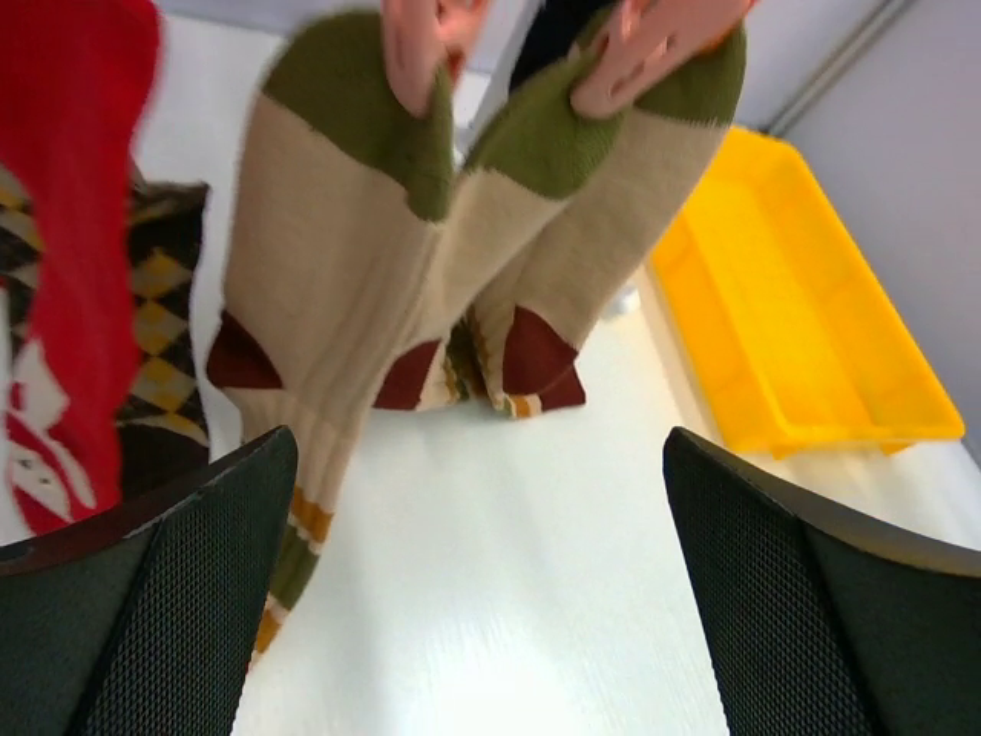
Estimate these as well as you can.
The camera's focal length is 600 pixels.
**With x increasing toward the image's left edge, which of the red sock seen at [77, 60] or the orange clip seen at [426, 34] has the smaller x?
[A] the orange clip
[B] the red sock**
[A] the orange clip

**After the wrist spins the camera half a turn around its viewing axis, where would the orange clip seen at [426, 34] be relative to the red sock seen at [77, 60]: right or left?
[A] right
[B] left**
[B] left

